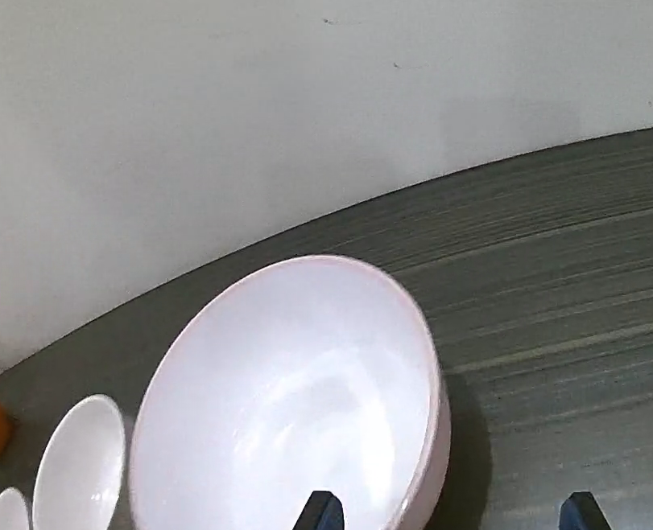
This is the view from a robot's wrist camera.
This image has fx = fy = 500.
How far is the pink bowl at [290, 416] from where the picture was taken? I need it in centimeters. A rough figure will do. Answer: 23 cm.
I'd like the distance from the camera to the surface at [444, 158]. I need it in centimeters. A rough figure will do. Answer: 33 cm.
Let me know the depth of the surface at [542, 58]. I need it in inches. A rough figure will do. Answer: 10 in.
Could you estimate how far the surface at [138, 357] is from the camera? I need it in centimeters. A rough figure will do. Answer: 39 cm.
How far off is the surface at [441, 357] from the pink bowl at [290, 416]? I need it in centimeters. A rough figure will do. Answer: 8 cm.
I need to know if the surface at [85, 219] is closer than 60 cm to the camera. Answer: Yes.
